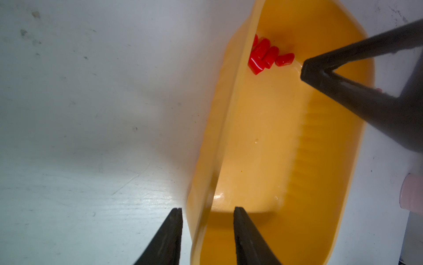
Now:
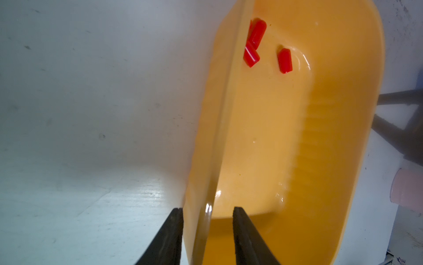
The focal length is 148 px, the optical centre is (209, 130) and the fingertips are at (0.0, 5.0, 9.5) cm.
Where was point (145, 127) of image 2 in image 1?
[167, 122]
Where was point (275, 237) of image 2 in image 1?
[274, 235]
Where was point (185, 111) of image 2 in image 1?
[200, 110]
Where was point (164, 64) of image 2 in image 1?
[184, 70]
